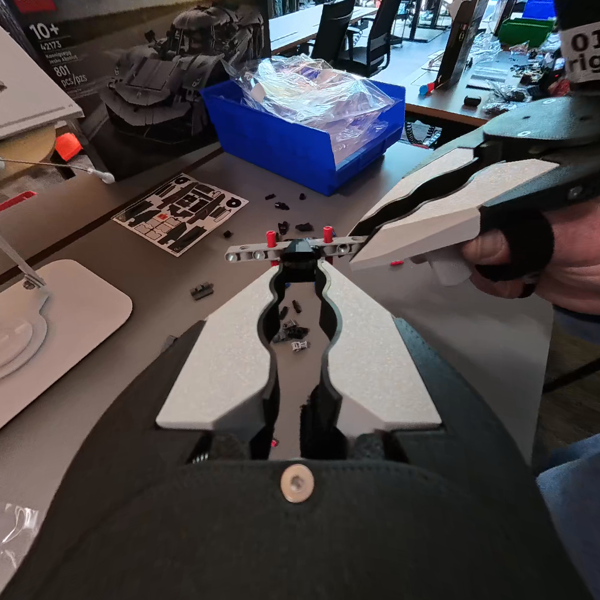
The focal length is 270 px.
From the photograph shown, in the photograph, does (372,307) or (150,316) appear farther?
(150,316)

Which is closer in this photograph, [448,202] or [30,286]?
[448,202]

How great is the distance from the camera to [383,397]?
69 mm

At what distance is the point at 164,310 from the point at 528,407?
37.9 cm

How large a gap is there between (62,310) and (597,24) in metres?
0.480

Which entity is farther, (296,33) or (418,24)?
(418,24)

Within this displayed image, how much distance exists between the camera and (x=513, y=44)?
1.844 m

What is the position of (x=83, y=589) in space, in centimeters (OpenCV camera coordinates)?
(-3.0, 4.1, 3.9)

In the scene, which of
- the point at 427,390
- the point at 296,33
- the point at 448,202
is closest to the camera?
the point at 427,390

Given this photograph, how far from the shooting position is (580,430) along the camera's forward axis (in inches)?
43.93

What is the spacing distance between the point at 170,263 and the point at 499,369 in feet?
1.301

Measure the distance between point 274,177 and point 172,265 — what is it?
244mm

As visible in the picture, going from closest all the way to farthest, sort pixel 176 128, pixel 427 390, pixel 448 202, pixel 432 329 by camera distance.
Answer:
pixel 427 390, pixel 448 202, pixel 432 329, pixel 176 128

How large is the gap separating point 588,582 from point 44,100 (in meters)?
0.484

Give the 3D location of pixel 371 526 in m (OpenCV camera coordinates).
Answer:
(0.012, 0.036, 0.045)

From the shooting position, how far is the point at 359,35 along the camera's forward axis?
276.4 cm

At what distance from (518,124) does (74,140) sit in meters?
2.624

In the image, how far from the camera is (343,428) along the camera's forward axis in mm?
72

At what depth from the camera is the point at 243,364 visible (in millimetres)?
78

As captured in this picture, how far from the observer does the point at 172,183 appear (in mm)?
473

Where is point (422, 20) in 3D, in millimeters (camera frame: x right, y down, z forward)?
(2098, -4802, 4589)

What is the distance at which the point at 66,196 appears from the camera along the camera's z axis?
464mm

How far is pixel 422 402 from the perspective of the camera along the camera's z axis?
0.068 m
